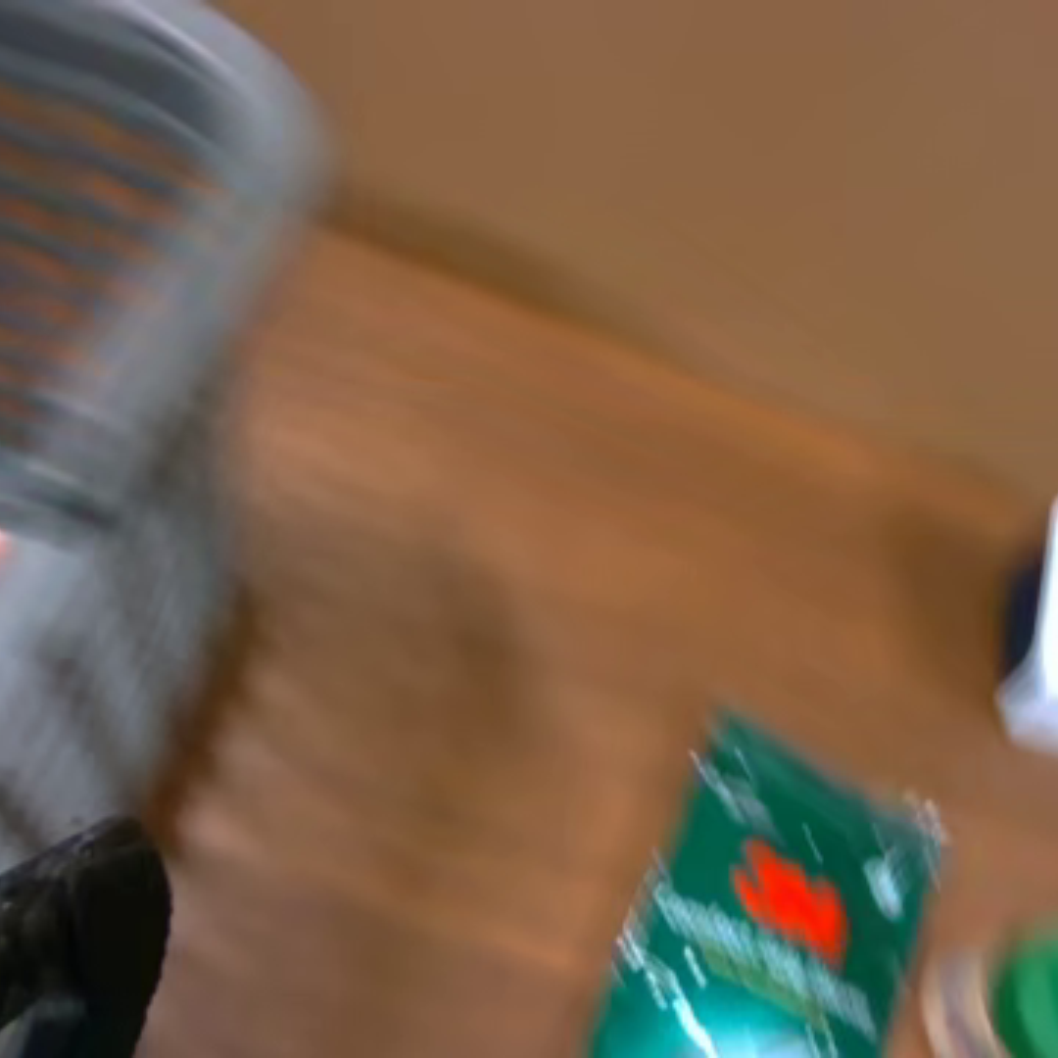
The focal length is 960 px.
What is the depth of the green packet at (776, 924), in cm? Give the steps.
Actual span: about 13.7 cm
Endpoints: (648, 881), (907, 968)
Span in the image = sqrt((907 - 648)^2 + (968 - 881)^2) = 273 px
Depth = focal length * actual span / span in the image = 960 * 13.7 / 273 = 48.2 cm
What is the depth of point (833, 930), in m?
0.459
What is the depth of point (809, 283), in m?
0.572
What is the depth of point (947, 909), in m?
0.496
